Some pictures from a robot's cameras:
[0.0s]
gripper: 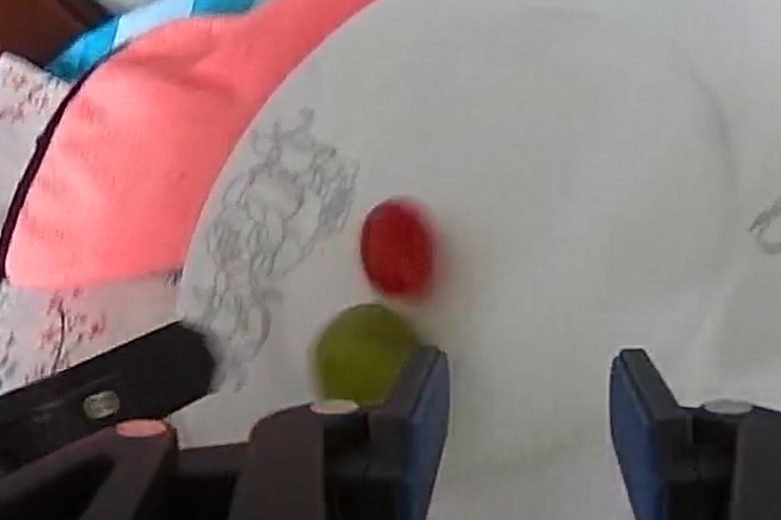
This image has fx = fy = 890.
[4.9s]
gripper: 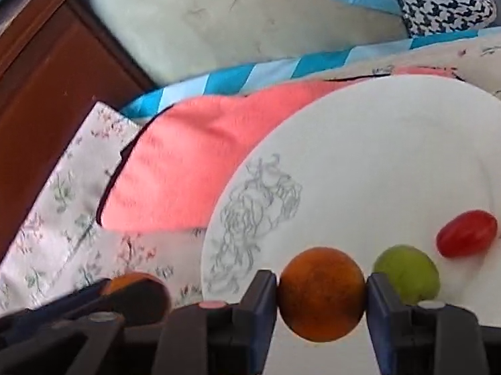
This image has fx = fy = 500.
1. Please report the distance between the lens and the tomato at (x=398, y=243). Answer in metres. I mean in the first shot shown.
0.240 m
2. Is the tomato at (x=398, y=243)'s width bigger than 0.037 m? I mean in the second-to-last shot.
no
